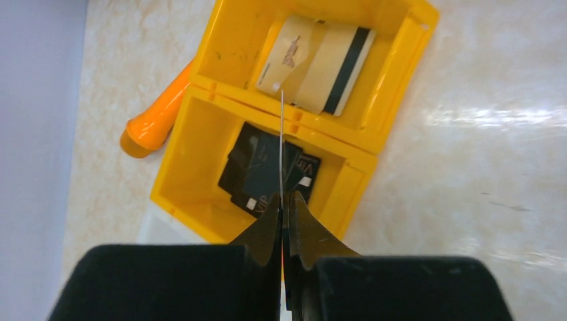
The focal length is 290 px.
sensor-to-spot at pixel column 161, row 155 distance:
39.4 centimetres
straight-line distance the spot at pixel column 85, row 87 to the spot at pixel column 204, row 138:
33.2 centimetres
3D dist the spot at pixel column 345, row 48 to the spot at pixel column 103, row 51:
41.4 centimetres
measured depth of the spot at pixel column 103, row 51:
47.0 centimetres
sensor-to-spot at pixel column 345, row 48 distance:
27.8 centimetres
